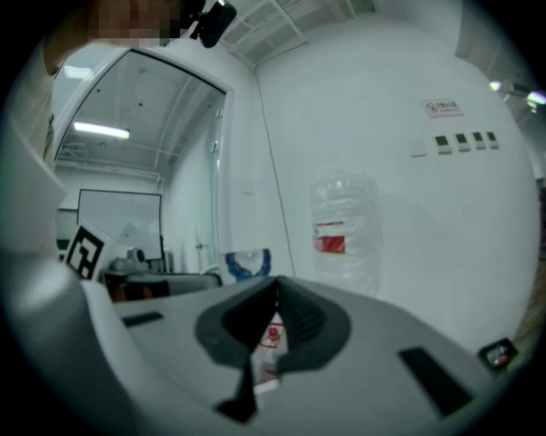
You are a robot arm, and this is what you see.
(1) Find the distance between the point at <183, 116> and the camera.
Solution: 1.837 m
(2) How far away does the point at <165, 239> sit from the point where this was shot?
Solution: 3.115 m
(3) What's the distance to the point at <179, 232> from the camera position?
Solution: 2.208 m
